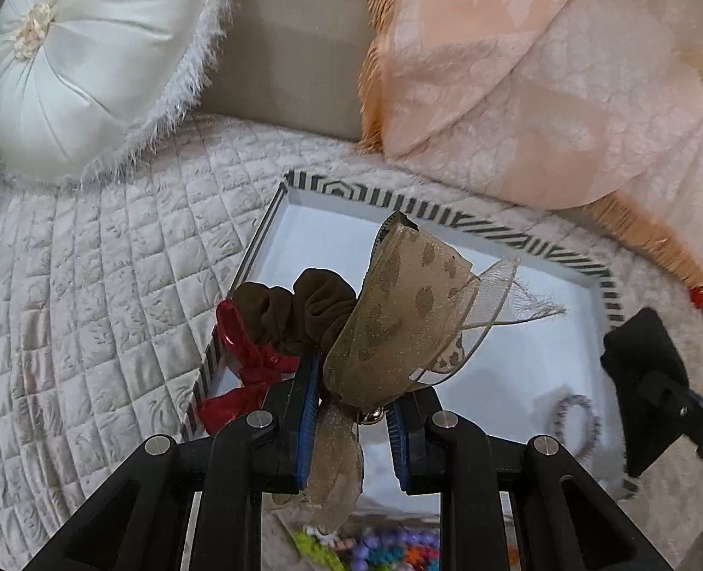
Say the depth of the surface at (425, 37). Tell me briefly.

Around 0.225 metres.

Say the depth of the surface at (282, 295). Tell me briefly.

Around 0.120 metres.

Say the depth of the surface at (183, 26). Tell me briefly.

Around 0.202 metres.

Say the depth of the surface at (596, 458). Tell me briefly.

Around 0.199 metres.

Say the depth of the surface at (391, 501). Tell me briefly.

Around 0.174 metres.

